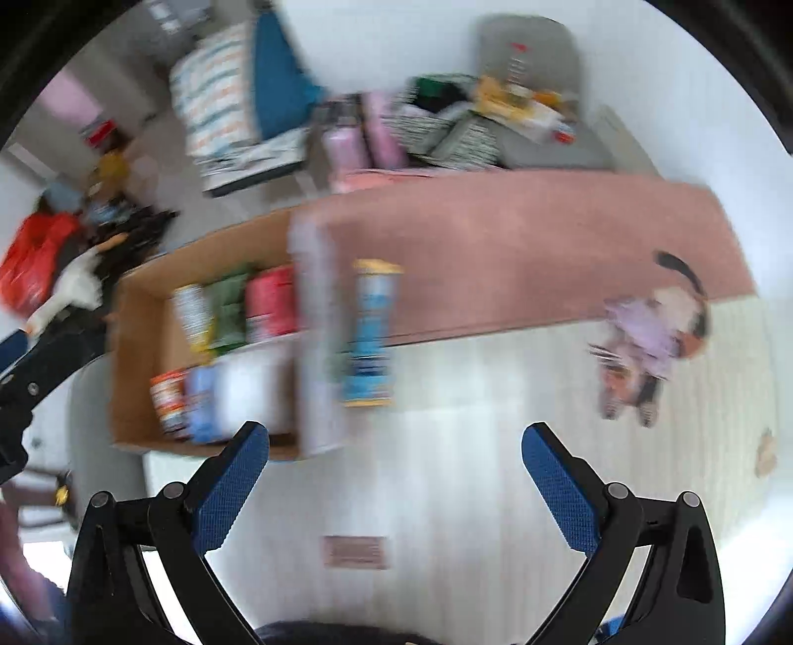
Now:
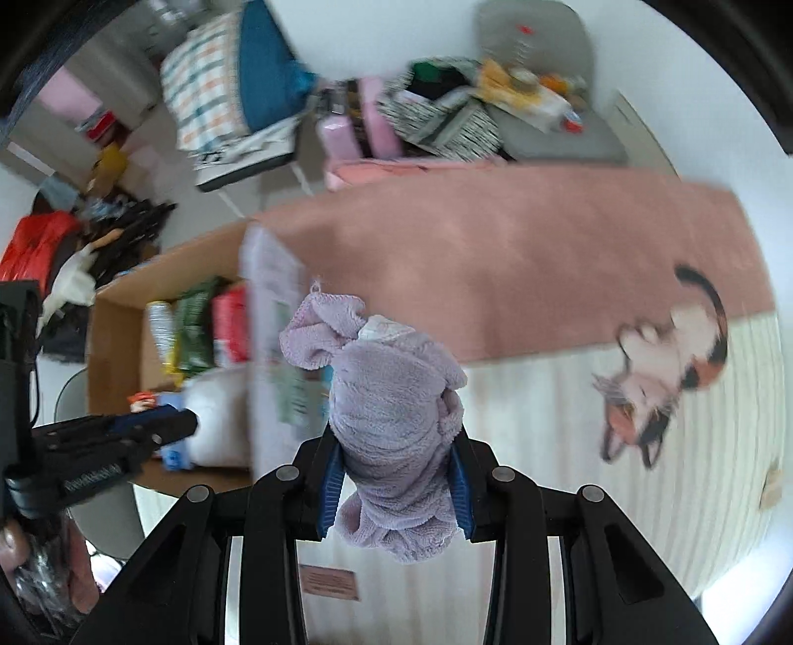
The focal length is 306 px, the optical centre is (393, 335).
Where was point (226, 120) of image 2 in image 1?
[238, 128]
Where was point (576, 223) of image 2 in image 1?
[567, 218]
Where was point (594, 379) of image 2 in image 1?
[591, 347]
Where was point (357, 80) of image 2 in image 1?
[362, 94]
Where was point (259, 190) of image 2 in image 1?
[266, 198]
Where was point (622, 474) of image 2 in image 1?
[623, 431]
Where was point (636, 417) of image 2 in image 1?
[631, 380]
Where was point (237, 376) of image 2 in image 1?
[282, 346]
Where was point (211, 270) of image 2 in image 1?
[249, 254]
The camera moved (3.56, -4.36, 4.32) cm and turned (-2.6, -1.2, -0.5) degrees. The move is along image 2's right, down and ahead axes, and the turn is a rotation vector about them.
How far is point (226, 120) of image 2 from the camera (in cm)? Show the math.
In image 1: (238, 128)
Lens distortion: too large to triangulate
Depth: about 67.9 cm
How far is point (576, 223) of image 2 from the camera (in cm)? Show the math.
In image 1: (567, 218)
Lens distortion: too large to triangulate
Depth: about 29.6 cm
